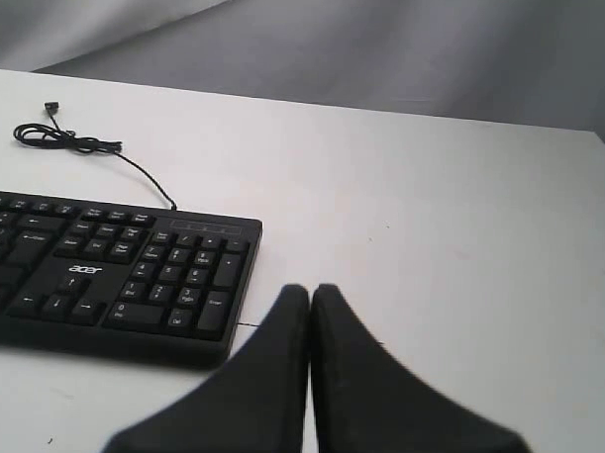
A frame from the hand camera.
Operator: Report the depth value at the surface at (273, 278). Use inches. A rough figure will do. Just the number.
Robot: 15
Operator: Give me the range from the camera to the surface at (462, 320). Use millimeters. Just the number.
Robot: 360
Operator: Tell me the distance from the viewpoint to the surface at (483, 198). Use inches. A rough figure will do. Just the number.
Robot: 20
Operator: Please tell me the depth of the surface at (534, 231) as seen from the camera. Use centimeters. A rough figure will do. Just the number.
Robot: 46
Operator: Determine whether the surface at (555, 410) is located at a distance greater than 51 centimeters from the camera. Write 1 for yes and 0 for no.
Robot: 0
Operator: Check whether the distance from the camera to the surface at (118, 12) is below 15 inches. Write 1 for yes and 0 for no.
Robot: 0
